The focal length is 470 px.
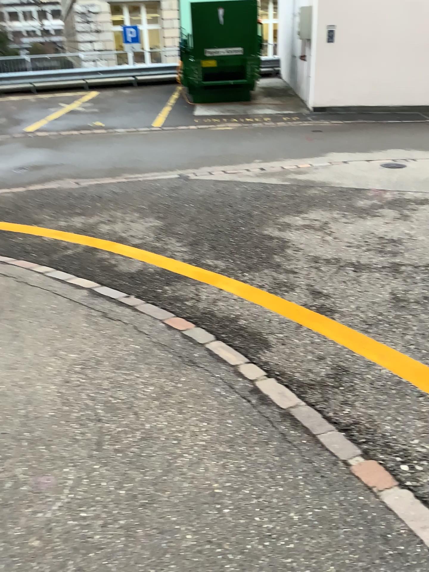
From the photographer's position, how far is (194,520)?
1443 mm

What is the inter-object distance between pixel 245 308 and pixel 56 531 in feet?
5.17

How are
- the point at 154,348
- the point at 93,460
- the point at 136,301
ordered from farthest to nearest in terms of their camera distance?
the point at 136,301 > the point at 154,348 > the point at 93,460

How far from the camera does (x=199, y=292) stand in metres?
2.93

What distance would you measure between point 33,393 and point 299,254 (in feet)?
6.87

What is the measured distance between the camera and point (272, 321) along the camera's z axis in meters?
2.58

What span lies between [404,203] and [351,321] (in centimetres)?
237

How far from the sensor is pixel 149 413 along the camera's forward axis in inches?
74.6

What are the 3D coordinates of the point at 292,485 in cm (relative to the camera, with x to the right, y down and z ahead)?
(26, 67, 155)

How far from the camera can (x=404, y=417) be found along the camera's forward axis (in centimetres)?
185

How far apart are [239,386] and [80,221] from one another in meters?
2.81

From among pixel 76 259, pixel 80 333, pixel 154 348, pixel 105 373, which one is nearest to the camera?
pixel 105 373

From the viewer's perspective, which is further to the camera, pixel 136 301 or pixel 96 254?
pixel 96 254

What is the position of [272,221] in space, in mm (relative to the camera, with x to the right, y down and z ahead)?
(518, -514, 4145)

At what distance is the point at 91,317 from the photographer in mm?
2635

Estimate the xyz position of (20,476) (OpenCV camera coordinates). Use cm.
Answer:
(-67, 68, 163)

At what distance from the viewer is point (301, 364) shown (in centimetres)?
220

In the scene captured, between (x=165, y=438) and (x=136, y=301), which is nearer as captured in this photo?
(x=165, y=438)

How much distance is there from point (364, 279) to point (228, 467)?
1.78 metres

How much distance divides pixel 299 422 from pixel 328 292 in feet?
3.97

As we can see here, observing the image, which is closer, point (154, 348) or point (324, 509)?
point (324, 509)

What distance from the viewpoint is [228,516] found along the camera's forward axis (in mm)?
1453

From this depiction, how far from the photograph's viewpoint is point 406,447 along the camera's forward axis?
171cm
